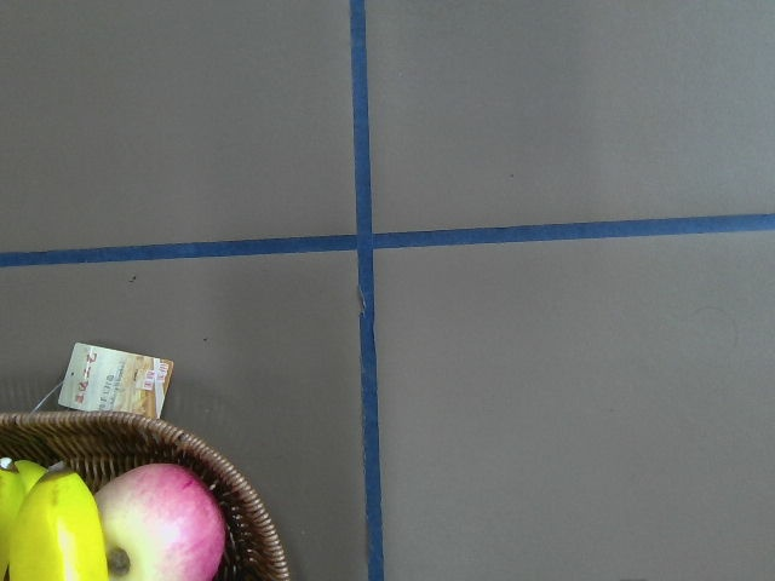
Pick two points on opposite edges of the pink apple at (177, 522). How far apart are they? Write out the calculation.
True span ≈ 6.6 cm
Edge pixels: (102, 522), (224, 522)
Apparent span = 224 − 102 = 122 px
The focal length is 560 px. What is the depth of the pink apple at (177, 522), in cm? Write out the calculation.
Depth = focal length × true span ÷ apparent span = 560 × 6.6 ÷ 122 = 30.3 cm
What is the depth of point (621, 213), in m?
0.354
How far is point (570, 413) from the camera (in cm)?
35.5
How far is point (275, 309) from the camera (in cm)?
37.3
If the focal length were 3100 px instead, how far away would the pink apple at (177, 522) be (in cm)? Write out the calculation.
Depth = focal length × true span ÷ apparent span = 3100 × 6.6 ÷ 122 = 167.7 cm
